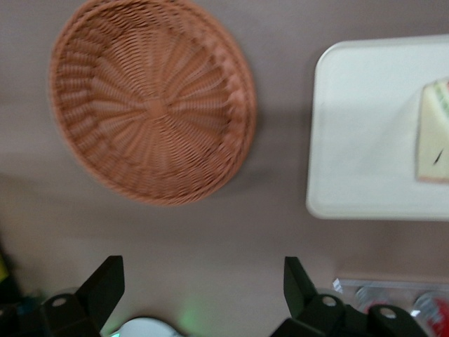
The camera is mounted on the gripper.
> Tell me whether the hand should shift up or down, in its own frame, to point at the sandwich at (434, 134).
up
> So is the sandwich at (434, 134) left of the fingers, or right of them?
right
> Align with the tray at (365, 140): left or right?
right
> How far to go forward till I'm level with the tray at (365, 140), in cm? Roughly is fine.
25
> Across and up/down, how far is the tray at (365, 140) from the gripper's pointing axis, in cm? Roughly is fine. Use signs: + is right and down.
22, -6
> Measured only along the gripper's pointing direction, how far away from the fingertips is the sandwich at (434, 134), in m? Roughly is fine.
0.24
